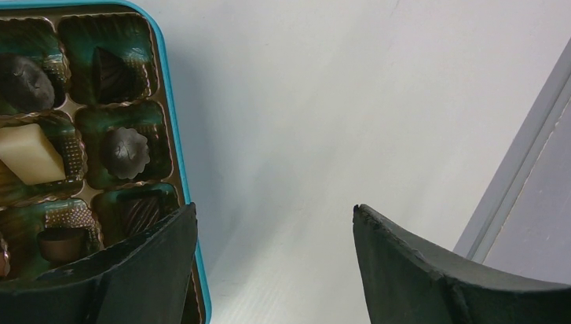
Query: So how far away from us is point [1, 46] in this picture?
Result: approximately 16.0 cm
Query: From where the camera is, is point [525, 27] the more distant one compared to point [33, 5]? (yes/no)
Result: yes
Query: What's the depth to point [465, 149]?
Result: approximately 30.8 cm
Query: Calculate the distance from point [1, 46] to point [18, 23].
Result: approximately 2.0 cm
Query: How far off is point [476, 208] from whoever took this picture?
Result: approximately 31.4 cm
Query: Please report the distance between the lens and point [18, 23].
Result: approximately 15.0 cm
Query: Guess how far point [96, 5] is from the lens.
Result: approximately 15.6 cm
